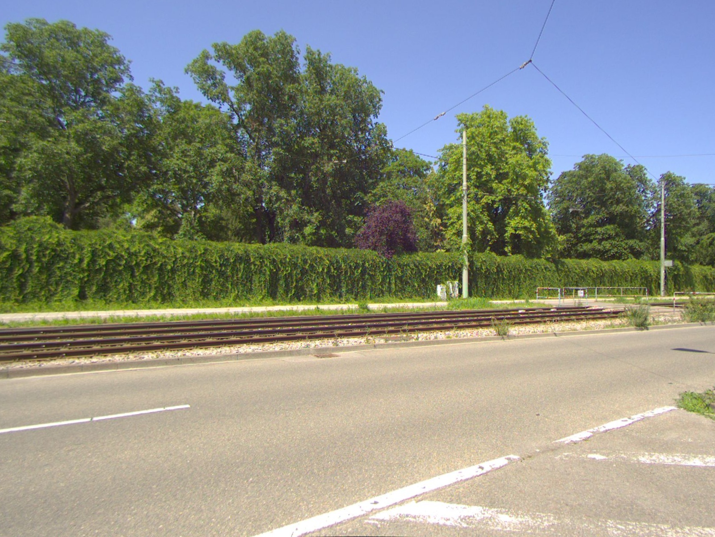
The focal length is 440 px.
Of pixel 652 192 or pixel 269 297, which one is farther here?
pixel 652 192

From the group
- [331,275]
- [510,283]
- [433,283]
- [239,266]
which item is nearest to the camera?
[239,266]

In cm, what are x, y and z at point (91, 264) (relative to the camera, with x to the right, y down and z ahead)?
(-1067, -16, 1781)

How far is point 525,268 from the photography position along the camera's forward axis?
31784 mm

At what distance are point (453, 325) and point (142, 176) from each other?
71.5ft

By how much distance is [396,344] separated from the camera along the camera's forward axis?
9634mm

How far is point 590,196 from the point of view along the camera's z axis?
48.1m

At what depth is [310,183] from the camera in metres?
33.3

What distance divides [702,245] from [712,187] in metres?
16.1

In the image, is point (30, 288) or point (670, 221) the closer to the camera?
point (30, 288)

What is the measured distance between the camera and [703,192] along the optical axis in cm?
5926

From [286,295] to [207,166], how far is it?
9413mm

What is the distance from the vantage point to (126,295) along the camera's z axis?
18.4 meters

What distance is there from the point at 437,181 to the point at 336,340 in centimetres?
3804

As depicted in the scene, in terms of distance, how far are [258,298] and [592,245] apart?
37145mm

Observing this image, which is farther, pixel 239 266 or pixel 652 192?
pixel 652 192

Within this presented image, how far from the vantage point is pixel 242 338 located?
1032 cm

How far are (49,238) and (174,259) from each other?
4533 mm

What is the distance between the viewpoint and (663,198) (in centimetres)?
4310

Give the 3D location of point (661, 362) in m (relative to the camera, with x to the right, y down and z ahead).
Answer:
(5.37, 1.60, 7.69)

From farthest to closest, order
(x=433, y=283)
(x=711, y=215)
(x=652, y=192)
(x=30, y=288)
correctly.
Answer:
1. (x=711, y=215)
2. (x=652, y=192)
3. (x=433, y=283)
4. (x=30, y=288)

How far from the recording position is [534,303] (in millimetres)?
24282

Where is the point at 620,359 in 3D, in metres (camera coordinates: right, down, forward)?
(4.83, 1.60, 7.99)
